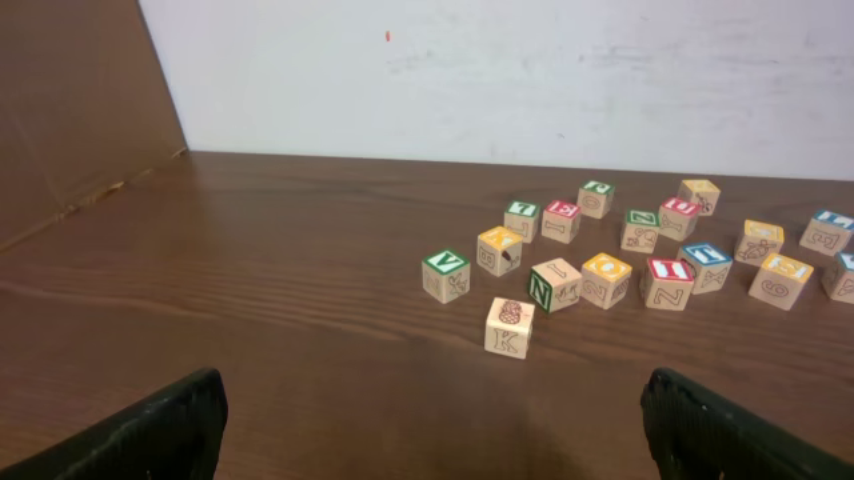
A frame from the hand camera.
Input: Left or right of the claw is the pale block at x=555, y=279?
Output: right
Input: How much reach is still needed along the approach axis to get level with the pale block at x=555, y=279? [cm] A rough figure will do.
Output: 22
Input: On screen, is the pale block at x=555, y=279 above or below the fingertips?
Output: above
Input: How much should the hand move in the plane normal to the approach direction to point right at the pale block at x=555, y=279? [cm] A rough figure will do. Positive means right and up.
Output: [10, -11]
